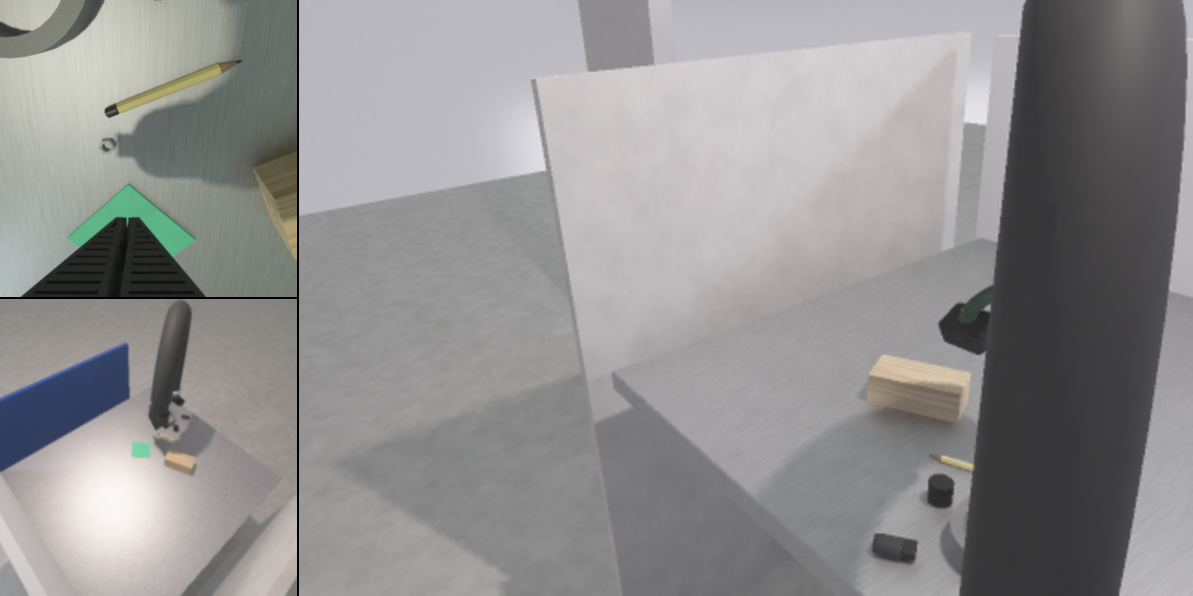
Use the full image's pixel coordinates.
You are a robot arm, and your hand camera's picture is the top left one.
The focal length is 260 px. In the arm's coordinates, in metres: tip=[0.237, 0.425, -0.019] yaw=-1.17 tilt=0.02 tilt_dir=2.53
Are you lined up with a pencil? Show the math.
Pencil: at (169, 88)
Spot straight below the gripper: (137, 155)
Error right in the image ≈ 0.021 m
Error up in the image ≈ 0.050 m
Image right, in the arm's axes = (cos(yaw), sin(yaw)) = (cos(-1.17), sin(-1.17)) = (0.390, -0.921)
Image up, in the arm's axes = (-sin(yaw), cos(yaw)) = (0.921, 0.390)
Move = error right × image right + error up × image up = 0.021 × (0.390, -0.921) + 0.050 × (0.921, 0.390) = (0.054, 0.000) m
New position = tip + move = (0.237, 0.425) + (0.054, 0.000) = (0.291, 0.425) m
Length of the move = √(0.054² + 0.000²) = 0.054 m
Lined up (within 0.02 m)? 0.054 ≥ 0.02, so no
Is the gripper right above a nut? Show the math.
Nut: at (103, 148)
Spot straight below the gripper: (137, 155)
Error right in the image ≈ -0.023 m
Error up in the image ≈ 0.007 m
Image right, in the arm's axes = (cos(yaw), sin(yaw)) = (cos(-1.17), sin(-1.17)) = (0.390, -0.921)
Image up, in the arm's axes = (-sin(yaw), cos(yaw)) = (0.921, 0.390)
Move = error right × image right + error up × image up = -0.023 × (0.390, -0.921) + 0.007 × (0.921, 0.390) = (-0.003, 0.024) m
New position = tip + move = (0.237, 0.425) + (-0.003, 0.024) = (0.234, 0.449) m
Length of the move = √((-0.003)² + 0.024²) = 0.024 m
Lined up (within 0.02 m)? 0.024 ≥ 0.02, so no
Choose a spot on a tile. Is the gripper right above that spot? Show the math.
Tile: at (135, 206)
Spot straight below the gripper: (137, 155)
Error right in the image ≈ -0.003 m
Error up in the image ≈ -0.043 m
Image right, in the arm's axes = (cos(yaw), sin(yaw)) = (cos(-1.17), sin(-1.17)) = (0.390, -0.921)
Image up, in the arm's axes = (-sin(yaw), cos(yaw)) = (0.921, 0.390)
Move = error right × image right + error up × image up = -0.003 × (0.390, -0.921) + (-0.043) × (0.921, 0.390) = (-0.041, -0.014) m
New position = tip + move = (0.237, 0.425) + (-0.041, -0.014) = (0.196, 0.411) m
Length of the move = √((-0.041)² + (-0.014)²) = 0.043 m
Lined up (within 0.02 m)? 0.043 ≥ 0.02, so no
